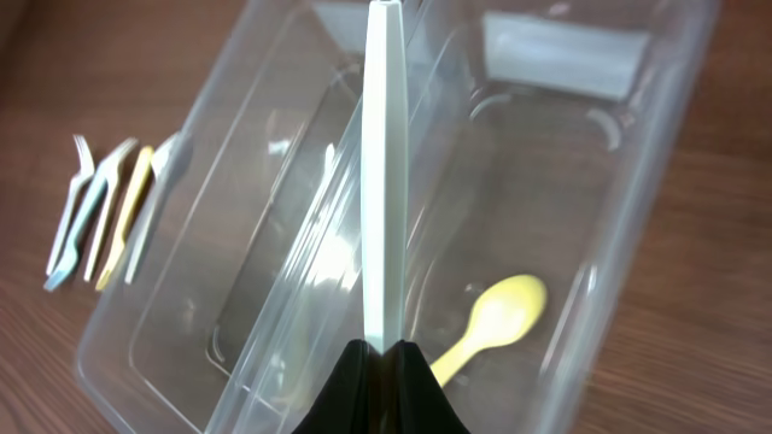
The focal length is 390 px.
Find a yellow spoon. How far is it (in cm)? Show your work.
Position in the image: (495, 320)
Opposite edges: (473, 305), (499, 346)
Size in the image = √((499 − 473)² + (346 − 305)²) = 49 px
True size ≈ 2.7 cm
Depth = focal length × true size / size in the image = 390 × 2.7 / 49 = 21.5 cm
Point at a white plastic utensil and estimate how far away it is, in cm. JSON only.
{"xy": [386, 181], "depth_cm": 9.4}
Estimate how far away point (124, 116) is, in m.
0.48
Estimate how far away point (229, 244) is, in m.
0.36
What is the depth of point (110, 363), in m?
0.38
